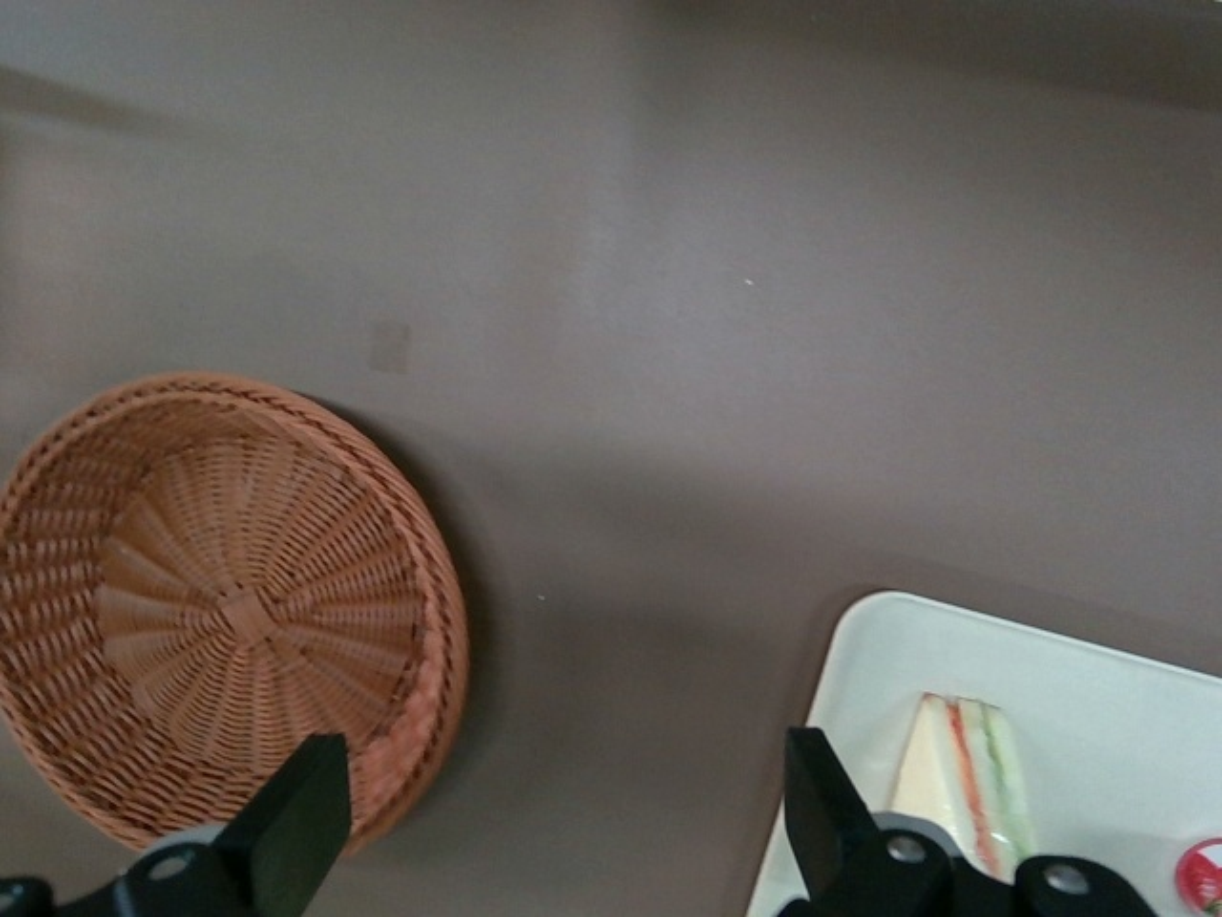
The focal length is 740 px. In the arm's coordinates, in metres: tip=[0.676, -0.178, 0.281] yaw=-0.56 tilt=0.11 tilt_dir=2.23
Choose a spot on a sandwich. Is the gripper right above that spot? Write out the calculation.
Sandwich: at (965, 772)
Spot straight below the gripper: (641, 496)
Error right in the image ≈ 0.179 m
Error up in the image ≈ -0.145 m
Image right, in the arm's axes = (cos(yaw), sin(yaw)) = (cos(-0.56), sin(-0.56)) = (0.847, -0.531)
Image up, in the arm's axes = (-sin(yaw), cos(yaw)) = (0.531, 0.847)
Move = error right × image right + error up × image up = 0.179 × (0.847, -0.531) + (-0.145) × (0.531, 0.847) = (0.075, -0.218) m
Goal = tip + move = (0.676, -0.178) + (0.075, -0.218) = (0.751, -0.396) m
Distance to move = √(0.075² + (-0.218)²) = 0.231 m
Lined up (within 0.02 m)? 0.231 ≥ 0.02, so no
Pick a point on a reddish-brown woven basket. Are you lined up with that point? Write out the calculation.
Reddish-brown woven basket: at (212, 595)
Spot straight below the gripper: (641, 496)
Error right in the image ≈ -0.269 m
Error up in the image ≈ -0.062 m
Image right, in the arm's axes = (cos(yaw), sin(yaw)) = (cos(-0.56), sin(-0.56)) = (0.847, -0.531)
Image up, in the arm's axes = (-sin(yaw), cos(yaw)) = (0.531, 0.847)
Move = error right × image right + error up × image up = -0.269 × (0.847, -0.531) + (-0.062) × (0.531, 0.847) = (-0.261, 0.090) m
Goal = tip + move = (0.676, -0.178) + (-0.261, 0.090) = (0.415, -0.088) m
Distance to move = √((-0.261)² + 0.090²) = 0.276 m
Lined up (within 0.02 m)? 0.276 ≥ 0.02, so no
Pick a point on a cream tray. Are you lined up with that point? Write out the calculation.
Cream tray: at (1089, 688)
Spot straight below the gripper: (641, 496)
Error right in the image ≈ 0.259 m
Error up in the image ≈ -0.110 m
Image right, in the arm's axes = (cos(yaw), sin(yaw)) = (cos(-0.56), sin(-0.56)) = (0.847, -0.531)
Image up, in the arm's axes = (-sin(yaw), cos(yaw)) = (0.531, 0.847)
Move = error right × image right + error up × image up = 0.259 × (0.847, -0.531) + (-0.110) × (0.531, 0.847) = (0.161, -0.231) m
Goal = tip + move = (0.676, -0.178) + (0.161, -0.231) = (0.837, -0.409) m
Distance to move = √(0.161² + (-0.231)²) = 0.282 m
Lined up (within 0.02 m)? 0.282 ≥ 0.02, so no
